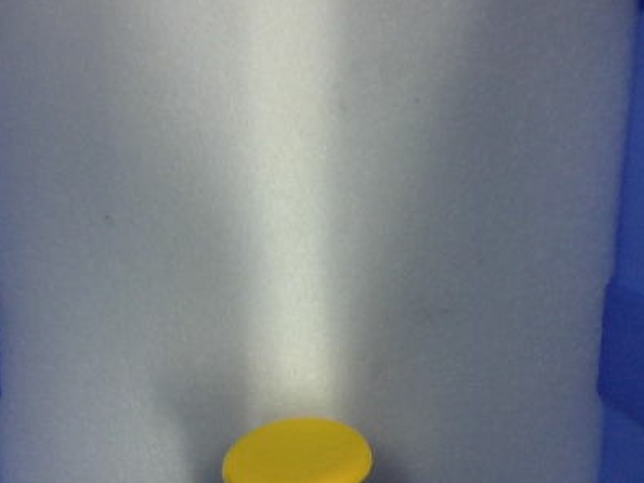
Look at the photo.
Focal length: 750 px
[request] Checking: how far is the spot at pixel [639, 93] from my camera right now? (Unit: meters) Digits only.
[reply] 0.200
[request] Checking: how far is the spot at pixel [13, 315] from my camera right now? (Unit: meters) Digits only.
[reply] 0.204
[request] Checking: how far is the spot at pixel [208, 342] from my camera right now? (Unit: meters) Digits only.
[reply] 0.209
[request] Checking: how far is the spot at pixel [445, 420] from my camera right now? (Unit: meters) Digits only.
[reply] 0.217
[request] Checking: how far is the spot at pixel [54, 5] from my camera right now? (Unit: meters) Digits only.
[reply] 0.192
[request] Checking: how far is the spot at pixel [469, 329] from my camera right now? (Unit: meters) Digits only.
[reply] 0.213
